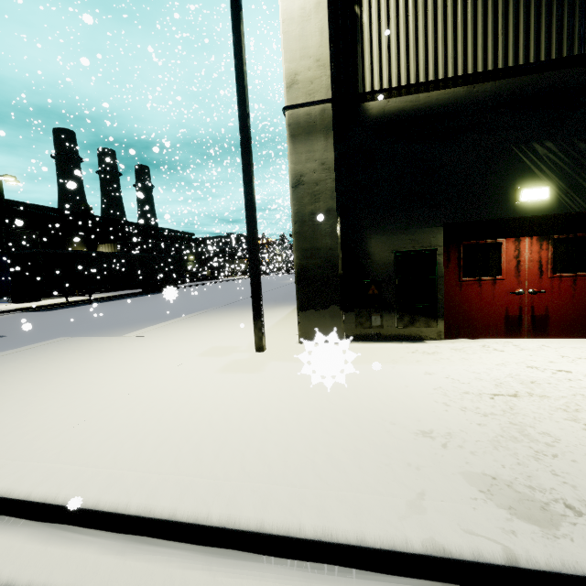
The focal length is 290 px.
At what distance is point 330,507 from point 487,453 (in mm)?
1509

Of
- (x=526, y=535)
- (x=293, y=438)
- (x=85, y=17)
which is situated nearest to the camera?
(x=526, y=535)

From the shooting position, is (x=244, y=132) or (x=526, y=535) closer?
(x=526, y=535)

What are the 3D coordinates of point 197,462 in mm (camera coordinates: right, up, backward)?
(-855, -1517, -2617)

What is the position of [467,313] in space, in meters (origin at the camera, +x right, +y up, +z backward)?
(3.54, -0.42, -5.95)

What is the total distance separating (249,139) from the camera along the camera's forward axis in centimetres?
558

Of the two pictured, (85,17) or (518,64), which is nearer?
(85,17)

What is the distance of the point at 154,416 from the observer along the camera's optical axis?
138 inches

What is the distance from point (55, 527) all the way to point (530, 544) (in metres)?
3.24

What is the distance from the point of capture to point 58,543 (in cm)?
211

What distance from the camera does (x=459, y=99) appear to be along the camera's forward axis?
18.0 ft

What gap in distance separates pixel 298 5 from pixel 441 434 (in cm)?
764

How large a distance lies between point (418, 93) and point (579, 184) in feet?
10.9

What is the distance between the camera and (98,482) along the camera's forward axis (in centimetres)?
236

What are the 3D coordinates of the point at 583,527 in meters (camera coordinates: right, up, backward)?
(1.74, -1.40, -1.75)

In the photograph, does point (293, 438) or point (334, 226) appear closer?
point (293, 438)

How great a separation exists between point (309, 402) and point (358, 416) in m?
0.63

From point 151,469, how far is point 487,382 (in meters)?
4.07

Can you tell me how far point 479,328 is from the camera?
5934 millimetres

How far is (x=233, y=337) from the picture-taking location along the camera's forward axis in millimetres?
7414

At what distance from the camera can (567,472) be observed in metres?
2.23

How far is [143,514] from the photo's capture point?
2082 mm

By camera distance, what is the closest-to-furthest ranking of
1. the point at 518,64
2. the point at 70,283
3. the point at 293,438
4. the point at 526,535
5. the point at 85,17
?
the point at 526,535, the point at 293,438, the point at 85,17, the point at 518,64, the point at 70,283
